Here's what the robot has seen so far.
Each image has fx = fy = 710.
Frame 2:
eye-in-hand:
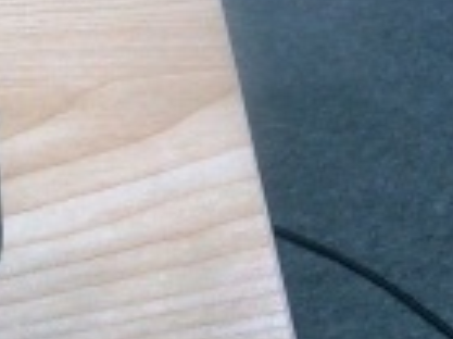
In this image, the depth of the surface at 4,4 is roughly 21 cm.
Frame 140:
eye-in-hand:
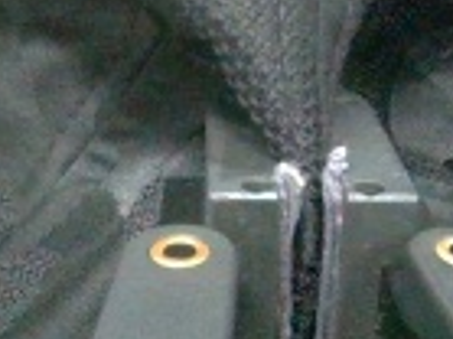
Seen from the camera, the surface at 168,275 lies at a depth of 7 cm.
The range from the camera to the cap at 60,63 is 11 cm.
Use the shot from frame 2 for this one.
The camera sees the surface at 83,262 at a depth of 15 cm.
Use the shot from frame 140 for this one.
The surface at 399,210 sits 8 cm from the camera.
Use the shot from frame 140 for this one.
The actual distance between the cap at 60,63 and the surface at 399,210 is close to 6 cm.
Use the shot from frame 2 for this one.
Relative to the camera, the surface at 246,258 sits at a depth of 15 cm.
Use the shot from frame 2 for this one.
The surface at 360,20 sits 118 cm from the camera.
